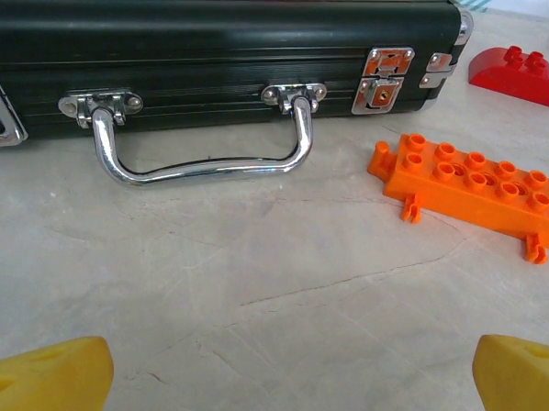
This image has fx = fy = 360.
the red block from gripper fingertips:
0.28 metres
left/right shift for the orange brick:
Right: 0.10 metres
the orange brick up/down from approach axis (gripper frame):
Up: 0.01 metres
lateral correction for the black case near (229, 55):
Left
camera range to the black case:
0.17 metres
forward distance from the gripper tips along the gripper's axis to the orange brick:
0.10 metres
